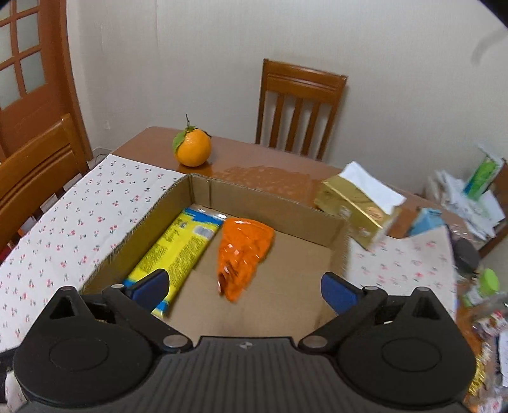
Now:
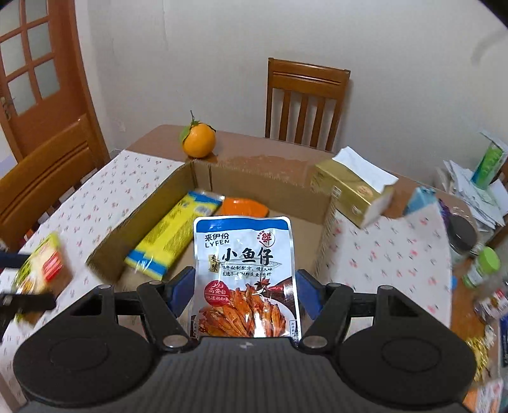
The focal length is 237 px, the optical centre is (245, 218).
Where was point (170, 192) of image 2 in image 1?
[166, 211]
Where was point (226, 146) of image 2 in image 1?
[222, 154]
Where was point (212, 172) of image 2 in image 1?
[212, 188]
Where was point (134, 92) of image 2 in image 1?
[121, 89]
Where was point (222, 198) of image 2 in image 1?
[223, 216]
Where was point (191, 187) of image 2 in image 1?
[187, 203]
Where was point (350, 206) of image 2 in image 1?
[358, 228]
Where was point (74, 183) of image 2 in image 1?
[56, 190]
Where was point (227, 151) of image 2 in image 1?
[222, 159]
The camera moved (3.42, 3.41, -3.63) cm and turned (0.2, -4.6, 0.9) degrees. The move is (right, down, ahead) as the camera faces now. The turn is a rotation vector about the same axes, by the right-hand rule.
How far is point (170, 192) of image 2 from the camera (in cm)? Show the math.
Same point in image 1: (166, 211)
Lens distortion: small
With the camera's turn undone = (166, 211) rotated by (-0.2, 4.6, -0.9) degrees = (187, 213)
Disparity in y = 213 - 192 = 21 px
Pixels from centre = 213 - 218 = -5 px
Depth = (focal length * move down - pixels from centre * move ahead) / disparity = (237 * 3.41 - (-5) * (-3.63)) / 21 = (808.17 - 18.15) / 21 = 790.02 / 21 = 37.6 cm
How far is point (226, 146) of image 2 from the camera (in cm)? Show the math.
Same point in image 1: (222, 154)
Lens distortion: small
With the camera's turn undone = (222, 154) rotated by (-0.2, 4.6, -0.9) degrees = (240, 155)
Disparity in x = 240 - 226 = 14 px
Pixels from centre = 240 - 245 = -5 px
Depth = (focal length * move right - pixels from centre * move ahead) / disparity = (237 * 3.42 - (-5) * (-3.63)) / 14 = (810.54 - 18.15) / 14 = 792.39 / 14 = 56.6 cm
